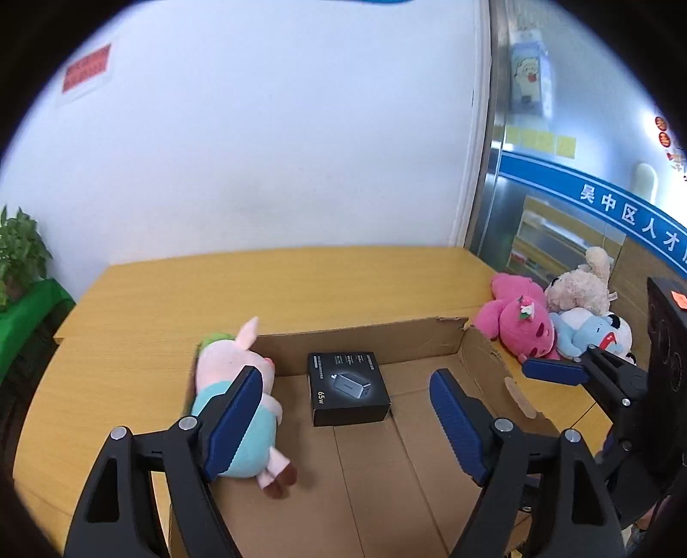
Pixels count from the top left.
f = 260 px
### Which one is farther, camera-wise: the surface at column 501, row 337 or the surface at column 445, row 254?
the surface at column 445, row 254

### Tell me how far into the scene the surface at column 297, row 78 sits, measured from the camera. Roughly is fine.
21 inches

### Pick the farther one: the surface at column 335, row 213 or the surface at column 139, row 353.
the surface at column 335, row 213

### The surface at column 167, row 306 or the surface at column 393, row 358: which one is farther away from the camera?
the surface at column 167, row 306

